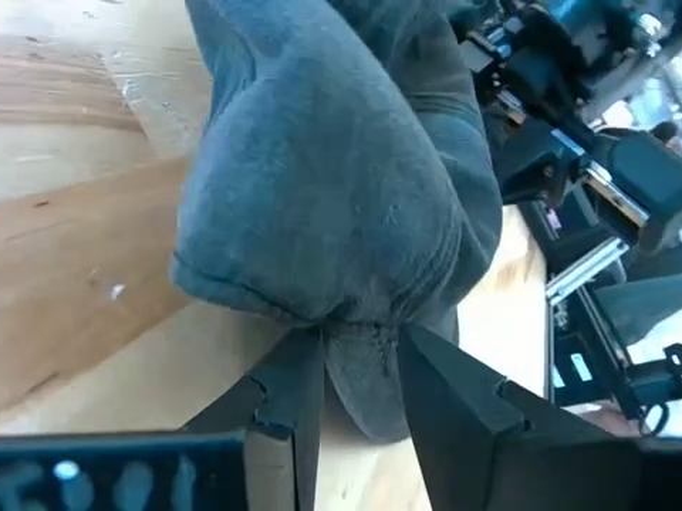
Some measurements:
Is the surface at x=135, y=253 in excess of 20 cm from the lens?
no

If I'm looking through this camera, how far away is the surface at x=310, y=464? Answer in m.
0.08 m

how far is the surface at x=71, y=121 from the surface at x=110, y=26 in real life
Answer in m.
0.04 m

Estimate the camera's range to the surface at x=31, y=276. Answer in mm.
96 mm

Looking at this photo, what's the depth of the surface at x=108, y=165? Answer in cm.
12 cm

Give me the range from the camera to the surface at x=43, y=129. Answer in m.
0.11 m

